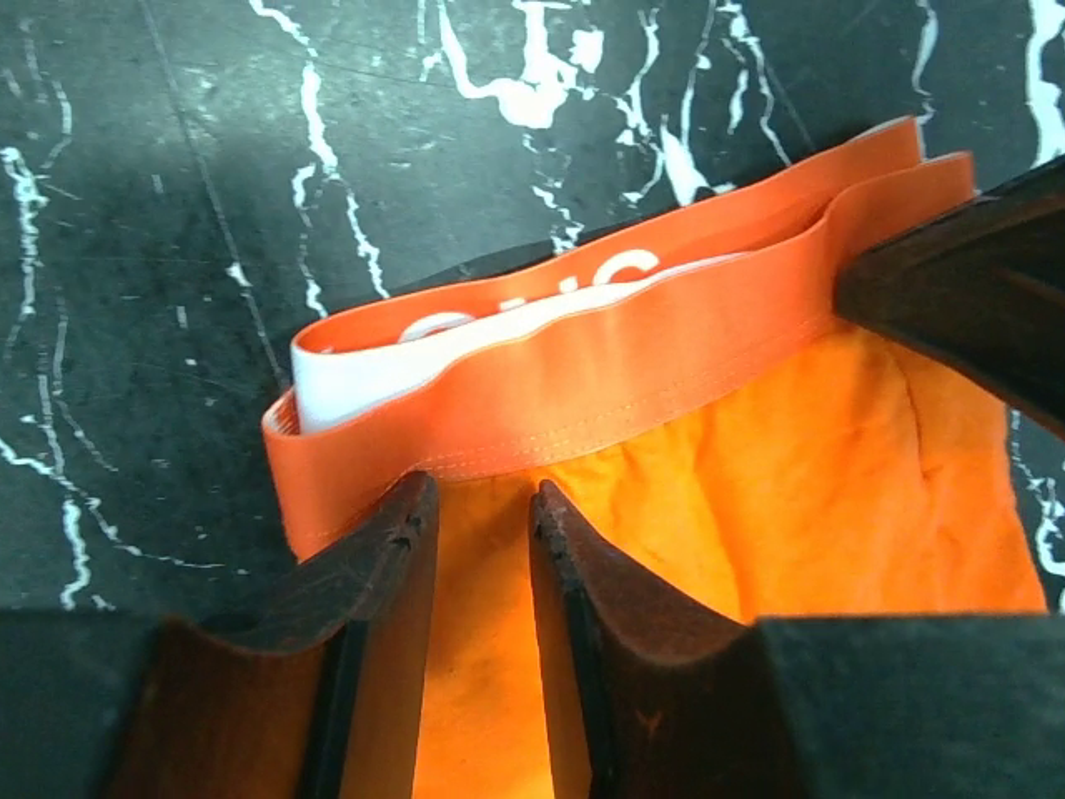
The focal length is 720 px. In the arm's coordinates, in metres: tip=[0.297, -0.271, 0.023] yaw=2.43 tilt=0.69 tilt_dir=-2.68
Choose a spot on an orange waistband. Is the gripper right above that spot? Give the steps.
Orange waistband: at (559, 392)
Going straight down, the gripper lands at: (479, 491)
Offset right in the image ~ 0.014 m
Offset up in the image ~ 0.022 m
Image right, in the arm's axes = (cos(yaw), sin(yaw)) = (cos(2.43), sin(2.43)) = (-0.757, 0.653)
Image up, in the arm's axes = (-sin(yaw), cos(yaw)) = (-0.653, -0.757)
Move = offset right * image right + offset up * image up = 0.014 * (-0.757, 0.653) + 0.022 * (-0.653, -0.757) = (-0.025, -0.008) m
New position = tip + move = (0.297, -0.271) + (-0.025, -0.008) = (0.272, -0.279) m
Distance to move = sqrt((-0.025)**2 + (-0.008)**2) = 0.026 m
Lined up (within 0.02 m)? 0.026 >= 0.02, so no
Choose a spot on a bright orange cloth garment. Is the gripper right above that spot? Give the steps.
Bright orange cloth garment: at (776, 453)
Going straight down, the gripper lands at: (479, 491)
Offset right in the image ~ 0.068 m
Offset up in the image ~ 0.003 m
Image right, in the arm's axes = (cos(yaw), sin(yaw)) = (cos(2.43), sin(2.43)) = (-0.757, 0.653)
Image up, in the arm's axes = (-sin(yaw), cos(yaw)) = (-0.653, -0.757)
Move = offset right * image right + offset up * image up = 0.068 * (-0.757, 0.653) + 0.003 * (-0.653, -0.757) = (-0.053, 0.042) m
New position = tip + move = (0.297, -0.271) + (-0.053, 0.042) = (0.244, -0.229) m
Distance to move = sqrt((-0.053)**2 + 0.042**2) = 0.068 m
Lined up (within 0.02 m)? 0.068 >= 0.02, so no
